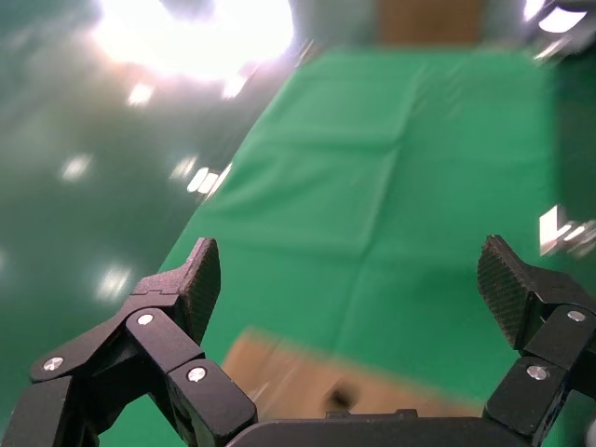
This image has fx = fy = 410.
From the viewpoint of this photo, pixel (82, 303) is 23 in away.
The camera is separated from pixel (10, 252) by 26 in.
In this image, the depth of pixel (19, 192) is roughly 29 in.
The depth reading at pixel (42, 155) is 31 in.
